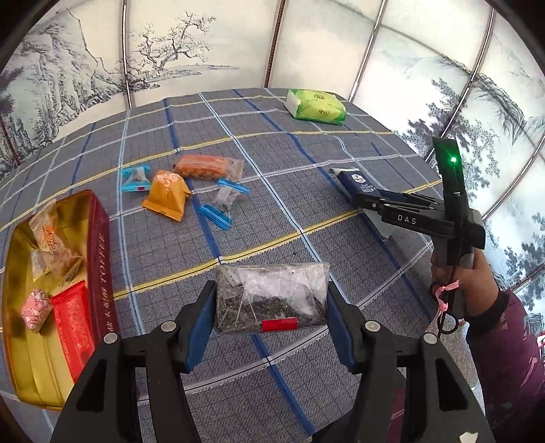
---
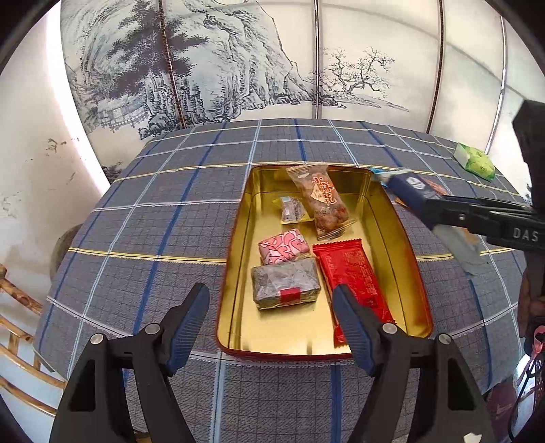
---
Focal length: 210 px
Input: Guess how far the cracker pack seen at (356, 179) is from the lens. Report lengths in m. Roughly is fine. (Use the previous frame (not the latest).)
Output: approximately 0.28 m
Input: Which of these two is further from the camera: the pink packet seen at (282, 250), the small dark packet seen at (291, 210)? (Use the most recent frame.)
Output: the small dark packet
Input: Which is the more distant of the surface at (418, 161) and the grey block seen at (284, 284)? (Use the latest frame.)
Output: the surface at (418, 161)
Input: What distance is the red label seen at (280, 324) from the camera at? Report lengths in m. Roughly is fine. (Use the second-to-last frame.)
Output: approximately 0.09 m
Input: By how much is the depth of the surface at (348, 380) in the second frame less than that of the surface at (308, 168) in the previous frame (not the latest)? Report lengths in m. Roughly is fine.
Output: 0.19 m
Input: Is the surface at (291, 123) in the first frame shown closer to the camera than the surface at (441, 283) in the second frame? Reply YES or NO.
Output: NO
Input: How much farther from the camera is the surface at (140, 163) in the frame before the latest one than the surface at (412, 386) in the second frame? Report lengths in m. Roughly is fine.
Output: 0.16 m
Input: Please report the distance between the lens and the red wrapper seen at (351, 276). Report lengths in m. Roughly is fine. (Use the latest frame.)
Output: approximately 0.20 m
